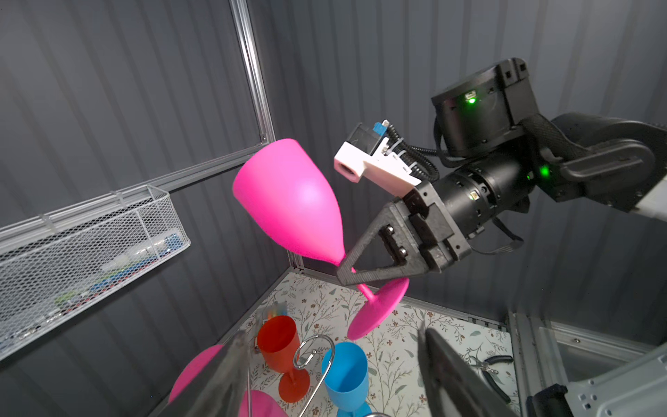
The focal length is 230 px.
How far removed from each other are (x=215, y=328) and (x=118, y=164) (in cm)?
48.7

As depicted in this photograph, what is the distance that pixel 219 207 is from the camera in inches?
26.37

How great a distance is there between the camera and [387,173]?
22.9 cm

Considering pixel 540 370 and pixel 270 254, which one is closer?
pixel 540 370

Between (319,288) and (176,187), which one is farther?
(319,288)

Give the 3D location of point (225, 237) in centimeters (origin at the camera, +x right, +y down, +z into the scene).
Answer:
(-32.4, 8.1, 70.0)

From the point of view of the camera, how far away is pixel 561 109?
436 millimetres

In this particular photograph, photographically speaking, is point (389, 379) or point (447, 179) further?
point (389, 379)

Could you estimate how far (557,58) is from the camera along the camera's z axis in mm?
411

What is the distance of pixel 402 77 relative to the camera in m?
0.535

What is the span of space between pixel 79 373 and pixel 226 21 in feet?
2.671

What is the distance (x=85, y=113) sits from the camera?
0.417 m

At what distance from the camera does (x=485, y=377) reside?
50.7 cm

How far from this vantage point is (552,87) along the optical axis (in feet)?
1.408

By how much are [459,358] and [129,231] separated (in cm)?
51.1

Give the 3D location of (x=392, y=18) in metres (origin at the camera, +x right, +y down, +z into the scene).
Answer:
(0.124, -0.380, 0.499)

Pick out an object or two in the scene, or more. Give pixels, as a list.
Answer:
- held glass (288, 202)

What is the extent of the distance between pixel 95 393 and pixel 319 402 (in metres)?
0.454
